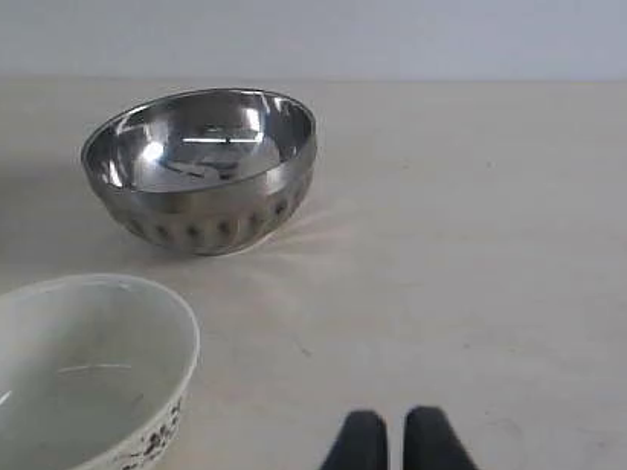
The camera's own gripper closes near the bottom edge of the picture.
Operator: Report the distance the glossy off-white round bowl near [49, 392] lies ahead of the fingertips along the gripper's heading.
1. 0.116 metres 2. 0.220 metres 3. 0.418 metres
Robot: 2
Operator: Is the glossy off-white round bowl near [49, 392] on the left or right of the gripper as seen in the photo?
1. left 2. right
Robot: 1
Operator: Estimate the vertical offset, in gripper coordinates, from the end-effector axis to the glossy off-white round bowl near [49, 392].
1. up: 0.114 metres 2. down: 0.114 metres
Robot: 2
